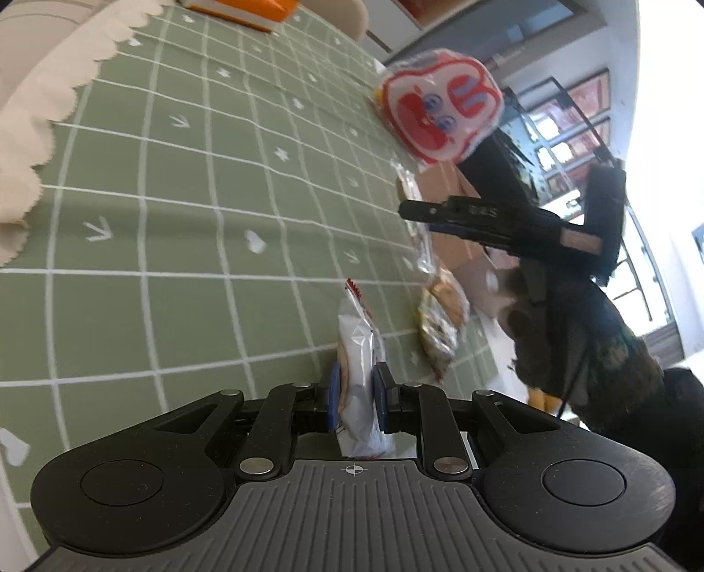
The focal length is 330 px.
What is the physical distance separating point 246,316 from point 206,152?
12.0 cm

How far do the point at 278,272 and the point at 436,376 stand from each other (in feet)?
0.632

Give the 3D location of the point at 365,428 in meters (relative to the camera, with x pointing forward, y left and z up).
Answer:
(0.133, -0.005, -0.059)

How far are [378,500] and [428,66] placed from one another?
0.595 meters

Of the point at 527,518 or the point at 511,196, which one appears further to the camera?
the point at 511,196

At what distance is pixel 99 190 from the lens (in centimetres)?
12.9

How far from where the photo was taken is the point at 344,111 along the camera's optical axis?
41.5 centimetres

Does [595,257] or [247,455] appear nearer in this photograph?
[247,455]

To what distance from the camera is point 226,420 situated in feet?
0.259

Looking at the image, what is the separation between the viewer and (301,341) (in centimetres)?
20.0

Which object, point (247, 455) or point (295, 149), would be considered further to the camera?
point (295, 149)

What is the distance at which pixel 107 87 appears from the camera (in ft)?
0.468

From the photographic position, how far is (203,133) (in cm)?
20.2

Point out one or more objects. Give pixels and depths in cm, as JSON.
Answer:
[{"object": "green checked worktop", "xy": [176, 220], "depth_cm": 16.3}, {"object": "white snack packet", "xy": [358, 352], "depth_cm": 15.0}]

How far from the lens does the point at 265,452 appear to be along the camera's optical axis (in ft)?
0.213

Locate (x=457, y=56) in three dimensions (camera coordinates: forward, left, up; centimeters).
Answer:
(43.2, -17.8, 39.8)

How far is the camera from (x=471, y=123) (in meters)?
0.512

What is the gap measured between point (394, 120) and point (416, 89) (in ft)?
0.236
